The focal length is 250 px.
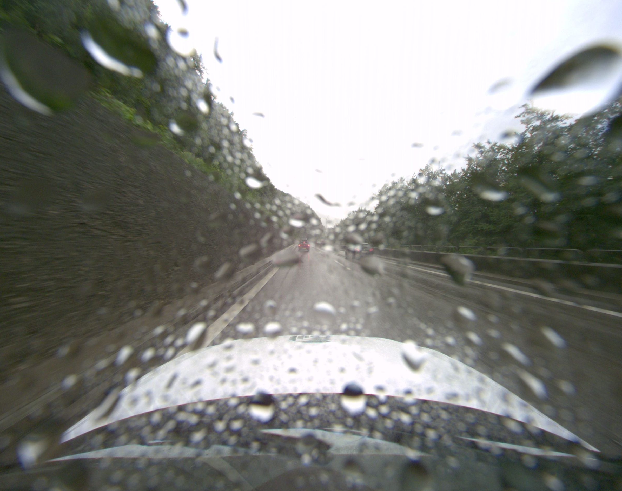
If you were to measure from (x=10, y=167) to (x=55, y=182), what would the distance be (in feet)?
1.69

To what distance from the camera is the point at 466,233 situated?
31217 mm

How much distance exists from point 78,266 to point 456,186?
1483 inches

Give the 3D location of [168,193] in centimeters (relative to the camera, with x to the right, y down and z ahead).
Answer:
(-400, -144, 699)

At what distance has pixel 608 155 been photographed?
68.6 feet

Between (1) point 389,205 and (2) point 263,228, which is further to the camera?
(1) point 389,205

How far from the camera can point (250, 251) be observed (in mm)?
15303

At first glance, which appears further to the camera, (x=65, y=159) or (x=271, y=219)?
(x=271, y=219)

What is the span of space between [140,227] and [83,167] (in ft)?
4.82

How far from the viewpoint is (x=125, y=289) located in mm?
4450

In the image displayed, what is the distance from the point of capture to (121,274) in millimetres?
4426

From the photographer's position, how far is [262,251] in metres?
19.0

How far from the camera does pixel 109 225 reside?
4.48 metres

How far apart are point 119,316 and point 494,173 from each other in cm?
3869

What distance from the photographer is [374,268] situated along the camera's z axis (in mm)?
19703

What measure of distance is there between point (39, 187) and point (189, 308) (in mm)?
3076

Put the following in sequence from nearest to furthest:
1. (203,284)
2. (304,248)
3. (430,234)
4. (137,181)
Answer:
(137,181) → (203,284) → (304,248) → (430,234)

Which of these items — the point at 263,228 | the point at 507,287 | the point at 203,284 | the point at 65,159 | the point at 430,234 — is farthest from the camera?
the point at 430,234

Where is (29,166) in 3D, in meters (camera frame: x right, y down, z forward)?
(-3.79, -1.06, 3.30)

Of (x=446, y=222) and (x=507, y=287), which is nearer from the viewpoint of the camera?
(x=507, y=287)

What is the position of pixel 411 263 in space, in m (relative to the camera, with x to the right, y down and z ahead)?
(6.82, 1.17, 17.16)

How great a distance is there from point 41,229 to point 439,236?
40197 mm

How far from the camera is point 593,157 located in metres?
21.4
